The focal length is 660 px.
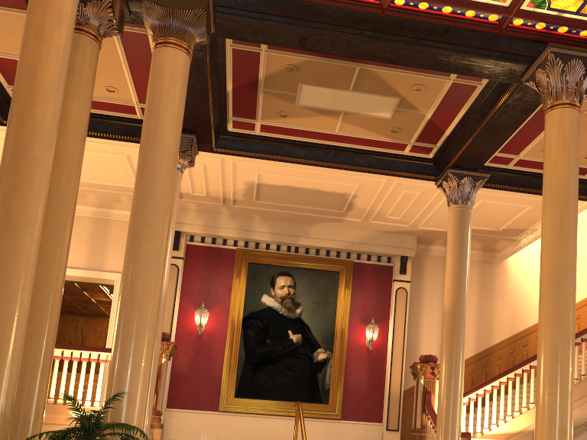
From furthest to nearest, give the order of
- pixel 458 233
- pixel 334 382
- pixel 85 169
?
pixel 334 382, pixel 85 169, pixel 458 233

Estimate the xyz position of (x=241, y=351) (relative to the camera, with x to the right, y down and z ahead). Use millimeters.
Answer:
(-1054, 2721, 13724)

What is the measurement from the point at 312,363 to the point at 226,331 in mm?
1921

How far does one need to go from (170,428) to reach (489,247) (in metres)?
7.91

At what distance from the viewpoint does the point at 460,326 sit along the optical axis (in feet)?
30.4

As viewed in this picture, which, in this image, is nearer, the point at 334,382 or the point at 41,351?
the point at 41,351

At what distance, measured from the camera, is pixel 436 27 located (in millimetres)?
7141

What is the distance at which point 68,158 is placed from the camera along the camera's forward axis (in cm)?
618

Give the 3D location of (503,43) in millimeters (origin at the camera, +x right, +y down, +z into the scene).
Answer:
(2183, -1826, 7184)

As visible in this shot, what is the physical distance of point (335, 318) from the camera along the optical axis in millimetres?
14102

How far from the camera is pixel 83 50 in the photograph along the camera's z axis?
650 cm

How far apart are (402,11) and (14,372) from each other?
16.2ft

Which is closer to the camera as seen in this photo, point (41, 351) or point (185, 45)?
point (41, 351)

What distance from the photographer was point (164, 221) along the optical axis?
6.12 metres

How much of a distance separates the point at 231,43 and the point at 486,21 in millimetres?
2822

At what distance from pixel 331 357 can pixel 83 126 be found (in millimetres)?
8770

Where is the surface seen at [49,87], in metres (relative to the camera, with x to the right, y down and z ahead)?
(-1.86, -0.98, 5.48)

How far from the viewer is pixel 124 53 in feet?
27.8

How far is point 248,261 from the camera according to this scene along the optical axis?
14.3 meters

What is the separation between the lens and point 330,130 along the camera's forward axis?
9.81 m

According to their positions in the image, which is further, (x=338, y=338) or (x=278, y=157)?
(x=338, y=338)

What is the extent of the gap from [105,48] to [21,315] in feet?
14.3

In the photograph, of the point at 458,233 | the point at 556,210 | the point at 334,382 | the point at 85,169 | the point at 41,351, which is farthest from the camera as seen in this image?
the point at 334,382
